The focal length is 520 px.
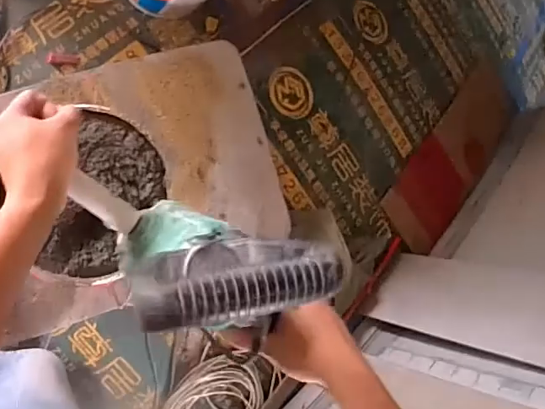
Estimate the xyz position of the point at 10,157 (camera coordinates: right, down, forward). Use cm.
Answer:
(-21.7, -4.1, 39.3)

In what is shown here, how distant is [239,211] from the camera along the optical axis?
1.35 m

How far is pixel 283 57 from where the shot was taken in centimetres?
160.7

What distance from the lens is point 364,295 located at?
165.2 centimetres

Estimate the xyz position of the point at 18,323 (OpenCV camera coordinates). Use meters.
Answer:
(-0.578, 0.282, 1.074)

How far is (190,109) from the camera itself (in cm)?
125.4

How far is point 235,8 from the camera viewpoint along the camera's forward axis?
4.791ft

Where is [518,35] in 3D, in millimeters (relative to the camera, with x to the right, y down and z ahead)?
(1274, -809, 2282)

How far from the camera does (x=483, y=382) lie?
49.90 inches

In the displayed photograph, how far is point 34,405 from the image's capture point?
0.61m

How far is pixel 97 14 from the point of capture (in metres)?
1.32

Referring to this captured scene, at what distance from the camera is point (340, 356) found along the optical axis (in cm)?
44.8
